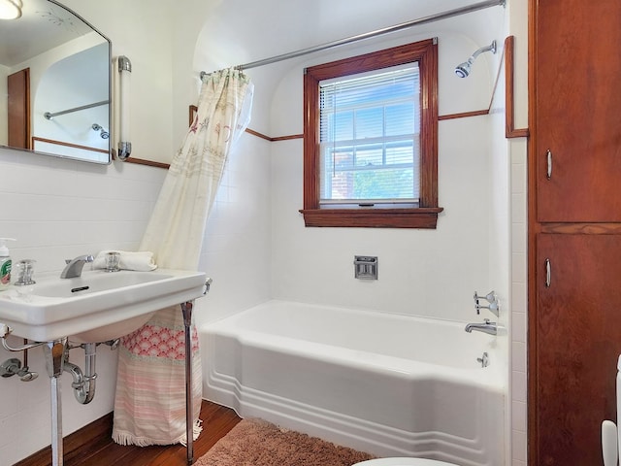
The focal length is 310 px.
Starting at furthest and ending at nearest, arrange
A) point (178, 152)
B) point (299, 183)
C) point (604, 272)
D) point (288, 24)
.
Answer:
point (299, 183) > point (288, 24) > point (178, 152) > point (604, 272)

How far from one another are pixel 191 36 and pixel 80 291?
4.87 ft

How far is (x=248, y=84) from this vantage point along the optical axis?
5.78ft

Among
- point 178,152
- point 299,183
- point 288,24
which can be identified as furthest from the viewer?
point 299,183

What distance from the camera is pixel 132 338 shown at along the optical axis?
1.52 m

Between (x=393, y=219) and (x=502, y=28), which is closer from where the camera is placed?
(x=502, y=28)

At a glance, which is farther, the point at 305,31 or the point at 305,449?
the point at 305,31

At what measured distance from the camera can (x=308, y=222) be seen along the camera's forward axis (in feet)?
7.99

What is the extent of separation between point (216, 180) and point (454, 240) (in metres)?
1.51

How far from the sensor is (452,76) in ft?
6.59

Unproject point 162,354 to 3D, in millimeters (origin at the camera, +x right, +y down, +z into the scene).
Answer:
(-710, 584, 1501)

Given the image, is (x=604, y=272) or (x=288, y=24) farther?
(x=288, y=24)

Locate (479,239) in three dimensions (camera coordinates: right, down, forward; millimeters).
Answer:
(1056, 39, 1951)

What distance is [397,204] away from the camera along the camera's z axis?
2223 mm

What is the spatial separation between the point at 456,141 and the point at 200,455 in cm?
223

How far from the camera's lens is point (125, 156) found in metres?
1.57

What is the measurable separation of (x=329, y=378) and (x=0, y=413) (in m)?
1.32

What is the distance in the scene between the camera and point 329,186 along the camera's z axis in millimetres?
2439

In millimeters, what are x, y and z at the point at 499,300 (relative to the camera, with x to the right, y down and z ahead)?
(852, 304, 1413)

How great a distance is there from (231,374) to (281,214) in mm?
1241

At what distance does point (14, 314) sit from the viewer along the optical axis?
0.88 meters

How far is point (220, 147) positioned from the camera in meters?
1.63

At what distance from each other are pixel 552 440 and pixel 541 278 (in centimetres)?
54
